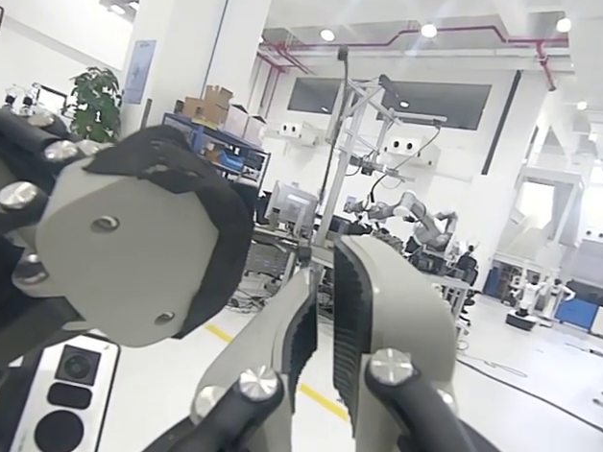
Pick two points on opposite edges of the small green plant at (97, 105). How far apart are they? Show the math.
Real size: about 54.6 cm
Edge pixels: (71, 105), (120, 105)
Size in pixels = 120 - 71 = 49 px
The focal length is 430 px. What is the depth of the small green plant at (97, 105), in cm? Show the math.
Distance from the camera = focal length * real size / size in pixels = 430 * 54.6 / 49 = 479.1 cm
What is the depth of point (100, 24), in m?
7.33
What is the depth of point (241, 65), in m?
5.11
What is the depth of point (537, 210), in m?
7.12
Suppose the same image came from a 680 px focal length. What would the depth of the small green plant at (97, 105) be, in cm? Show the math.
Distance from the camera = focal length * real size / size in pixels = 680 * 54.6 / 49 = 757.7 cm
